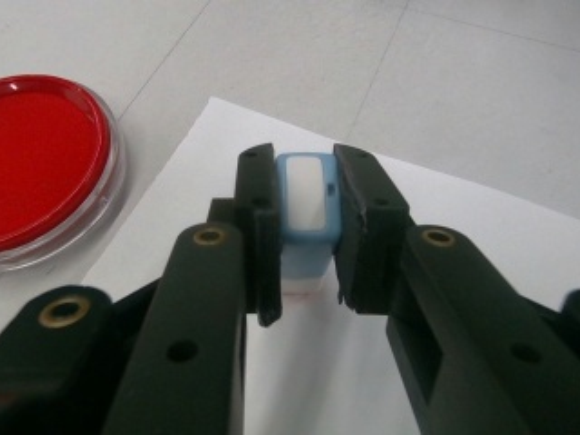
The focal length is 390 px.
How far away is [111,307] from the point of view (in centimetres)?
6.3

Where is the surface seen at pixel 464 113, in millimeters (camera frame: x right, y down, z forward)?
(71, -42, 161)

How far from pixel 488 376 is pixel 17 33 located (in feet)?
0.77

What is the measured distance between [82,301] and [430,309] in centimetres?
5.8

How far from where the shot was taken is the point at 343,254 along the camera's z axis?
98 mm

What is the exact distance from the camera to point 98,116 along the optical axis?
5.64 inches

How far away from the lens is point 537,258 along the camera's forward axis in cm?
13.3

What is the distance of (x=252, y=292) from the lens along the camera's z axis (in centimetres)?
9.0

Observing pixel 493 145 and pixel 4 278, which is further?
pixel 493 145

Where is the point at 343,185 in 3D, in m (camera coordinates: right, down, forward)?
(0.013, -0.008, 0.100)

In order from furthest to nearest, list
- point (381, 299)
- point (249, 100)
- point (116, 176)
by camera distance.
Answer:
point (249, 100)
point (116, 176)
point (381, 299)

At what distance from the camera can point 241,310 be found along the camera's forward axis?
0.07 metres

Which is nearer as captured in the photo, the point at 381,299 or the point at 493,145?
the point at 381,299

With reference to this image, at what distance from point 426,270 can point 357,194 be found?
25 millimetres

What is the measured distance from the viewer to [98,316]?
0.06m

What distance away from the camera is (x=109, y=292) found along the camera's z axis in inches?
5.06

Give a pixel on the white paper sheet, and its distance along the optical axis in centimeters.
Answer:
(504, 229), 13.8 centimeters

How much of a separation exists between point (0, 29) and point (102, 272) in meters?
0.15
